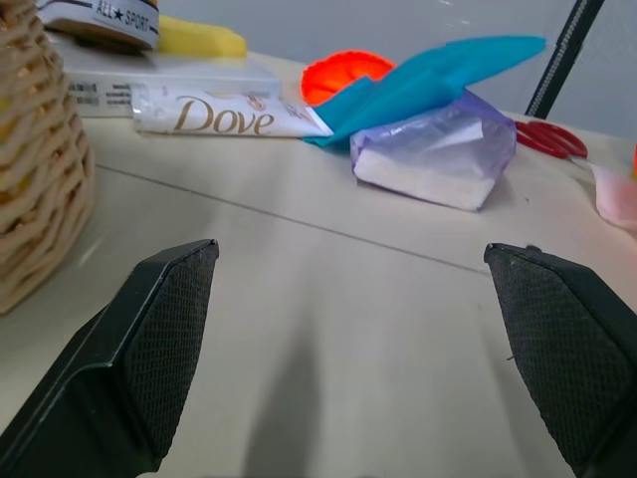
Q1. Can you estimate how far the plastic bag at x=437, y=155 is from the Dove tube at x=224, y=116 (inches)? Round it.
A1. approximately 6 inches

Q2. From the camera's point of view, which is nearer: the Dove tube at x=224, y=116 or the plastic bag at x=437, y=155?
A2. the plastic bag

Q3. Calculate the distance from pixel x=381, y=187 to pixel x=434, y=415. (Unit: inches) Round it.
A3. approximately 7 inches

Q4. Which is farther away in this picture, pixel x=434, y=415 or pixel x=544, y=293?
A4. pixel x=434, y=415

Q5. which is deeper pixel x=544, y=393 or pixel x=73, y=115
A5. pixel x=73, y=115

